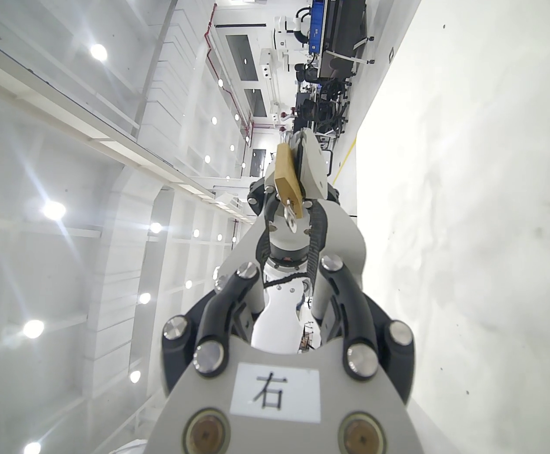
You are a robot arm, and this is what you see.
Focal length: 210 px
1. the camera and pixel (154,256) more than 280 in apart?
no
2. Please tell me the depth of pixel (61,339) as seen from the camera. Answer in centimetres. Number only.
254.1
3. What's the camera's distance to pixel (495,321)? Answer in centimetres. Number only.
16.8
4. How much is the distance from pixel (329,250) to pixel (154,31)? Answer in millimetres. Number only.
4868
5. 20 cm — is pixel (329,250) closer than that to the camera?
yes
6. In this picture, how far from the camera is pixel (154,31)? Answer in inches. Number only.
121.9
